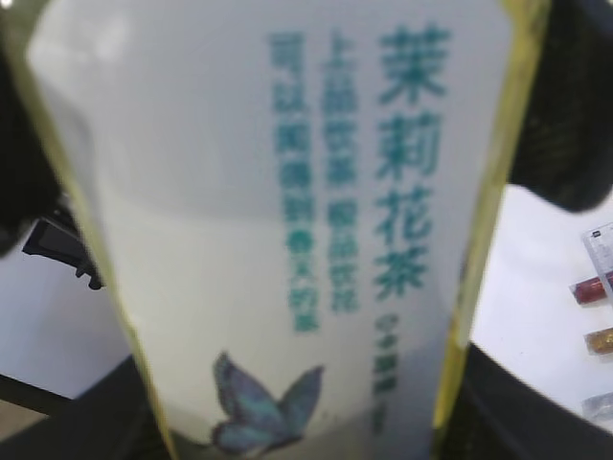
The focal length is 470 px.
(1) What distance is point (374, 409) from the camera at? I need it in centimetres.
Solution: roughly 7.1 centimetres
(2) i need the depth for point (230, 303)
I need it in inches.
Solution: roughly 2.2 inches
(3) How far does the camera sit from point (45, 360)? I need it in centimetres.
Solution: roughly 236.1 centimetres
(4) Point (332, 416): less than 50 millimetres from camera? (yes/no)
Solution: no
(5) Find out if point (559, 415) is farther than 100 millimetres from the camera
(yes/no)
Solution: no
